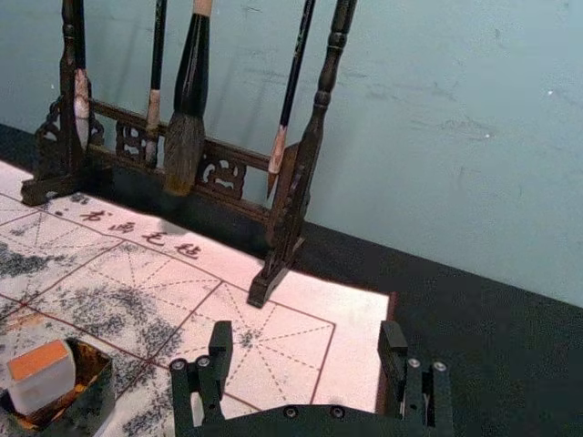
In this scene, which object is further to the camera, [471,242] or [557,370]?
[471,242]

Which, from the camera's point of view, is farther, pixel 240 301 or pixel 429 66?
pixel 429 66

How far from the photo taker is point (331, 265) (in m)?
0.365

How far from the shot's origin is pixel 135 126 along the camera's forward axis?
1.083 feet

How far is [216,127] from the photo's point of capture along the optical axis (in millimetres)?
443

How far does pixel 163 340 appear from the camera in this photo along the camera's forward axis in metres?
0.237

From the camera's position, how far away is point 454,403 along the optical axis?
241 millimetres

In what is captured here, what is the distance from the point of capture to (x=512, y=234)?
392 mm

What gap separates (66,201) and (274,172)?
238mm

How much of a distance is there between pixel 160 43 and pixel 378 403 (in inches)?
12.23

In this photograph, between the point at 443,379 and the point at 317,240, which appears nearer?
the point at 443,379

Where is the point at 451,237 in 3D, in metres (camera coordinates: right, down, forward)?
(0.186, 0.021, 0.410)

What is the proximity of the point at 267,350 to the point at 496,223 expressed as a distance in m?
0.294

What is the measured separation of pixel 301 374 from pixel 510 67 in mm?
338

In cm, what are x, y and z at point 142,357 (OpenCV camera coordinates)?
(-9.2, 8.7, 22.4)

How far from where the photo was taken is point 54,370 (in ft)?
0.428

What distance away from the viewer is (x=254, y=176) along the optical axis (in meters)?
0.450
